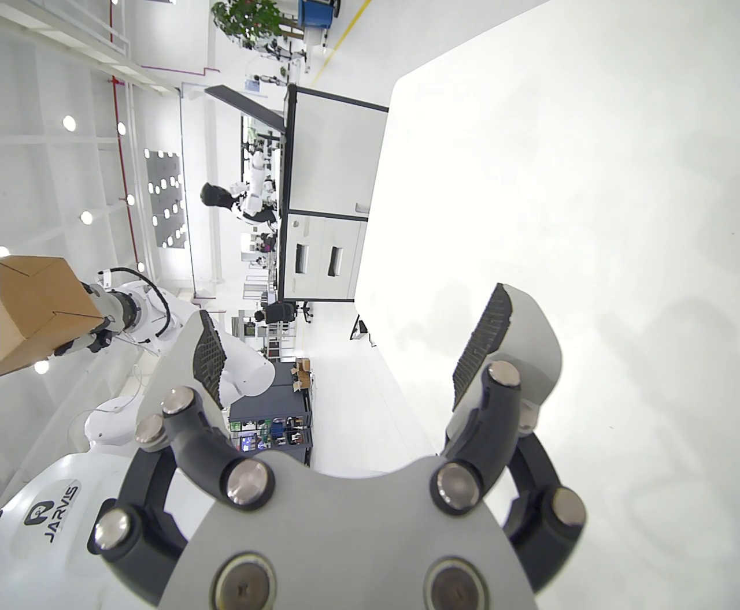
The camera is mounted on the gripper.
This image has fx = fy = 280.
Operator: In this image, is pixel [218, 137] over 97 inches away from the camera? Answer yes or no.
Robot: Yes
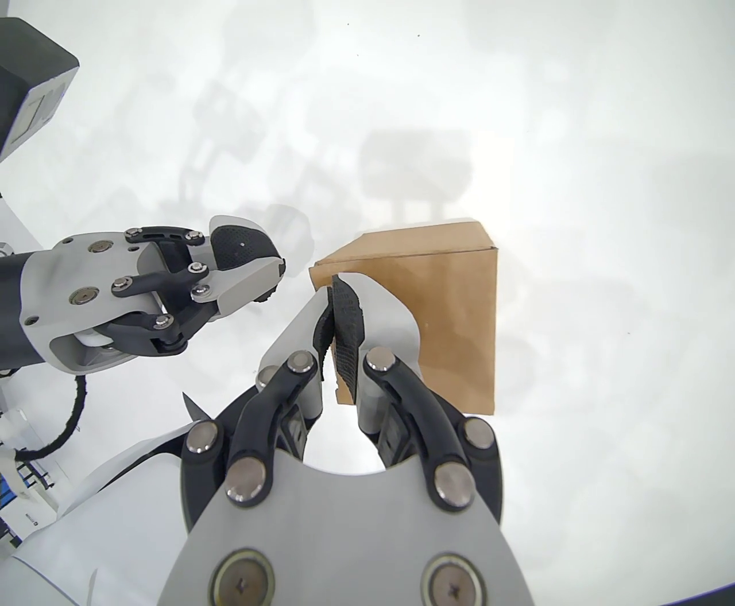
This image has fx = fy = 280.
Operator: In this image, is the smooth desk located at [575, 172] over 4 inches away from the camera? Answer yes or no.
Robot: Yes
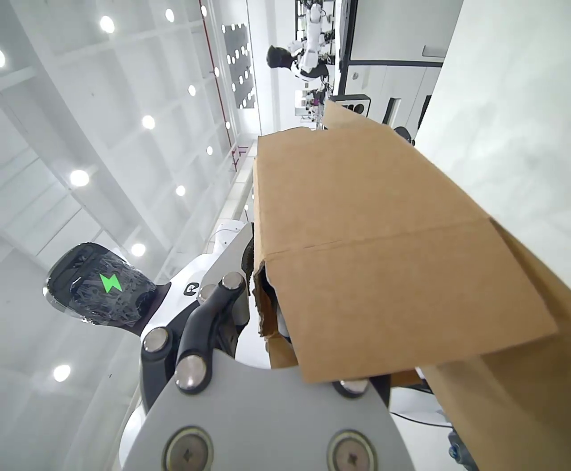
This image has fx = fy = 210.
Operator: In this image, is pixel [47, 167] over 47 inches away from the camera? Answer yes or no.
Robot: Yes
